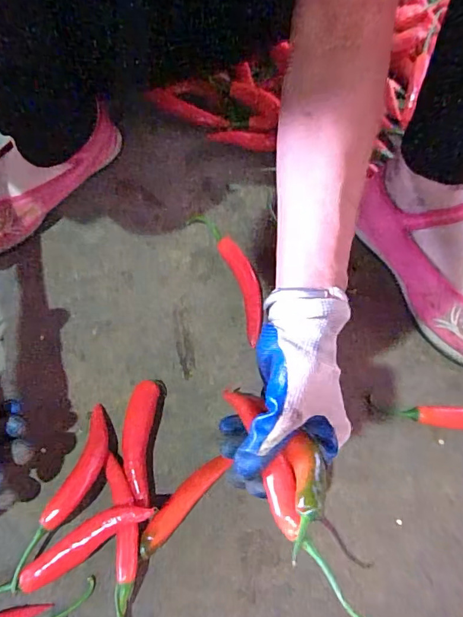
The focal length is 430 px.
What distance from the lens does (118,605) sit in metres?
0.276

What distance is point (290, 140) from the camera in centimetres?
35.7

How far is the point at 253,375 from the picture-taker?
16.09 inches

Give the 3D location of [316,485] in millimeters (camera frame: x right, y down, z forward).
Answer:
(56, 120, 278)

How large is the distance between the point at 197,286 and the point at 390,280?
0.195 meters

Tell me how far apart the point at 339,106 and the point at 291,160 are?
0.045 meters

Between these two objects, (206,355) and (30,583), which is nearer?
(30,583)

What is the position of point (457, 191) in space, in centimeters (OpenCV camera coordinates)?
(19.0, -9.2, 43.0)

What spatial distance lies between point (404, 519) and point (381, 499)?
2.3 centimetres

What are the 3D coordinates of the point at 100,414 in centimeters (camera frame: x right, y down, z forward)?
(-11.7, 9.6, 36.2)

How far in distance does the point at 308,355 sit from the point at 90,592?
24.3cm

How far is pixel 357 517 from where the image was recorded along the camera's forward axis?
1.143 ft

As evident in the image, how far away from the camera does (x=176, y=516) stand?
318 millimetres

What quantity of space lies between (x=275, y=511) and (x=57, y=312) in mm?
282

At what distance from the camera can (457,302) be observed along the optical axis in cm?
42.4

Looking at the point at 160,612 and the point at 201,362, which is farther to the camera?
the point at 201,362

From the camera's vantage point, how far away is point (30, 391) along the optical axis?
1.208 feet

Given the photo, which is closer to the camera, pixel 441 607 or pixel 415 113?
pixel 441 607

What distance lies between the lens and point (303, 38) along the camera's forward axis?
34.2 cm

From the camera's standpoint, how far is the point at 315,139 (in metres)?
0.342

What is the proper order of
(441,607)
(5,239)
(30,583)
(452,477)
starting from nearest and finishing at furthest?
1. (30,583)
2. (441,607)
3. (452,477)
4. (5,239)

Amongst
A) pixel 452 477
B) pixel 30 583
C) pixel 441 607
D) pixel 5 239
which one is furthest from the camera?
pixel 5 239

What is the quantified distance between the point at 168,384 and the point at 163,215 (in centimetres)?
20.2
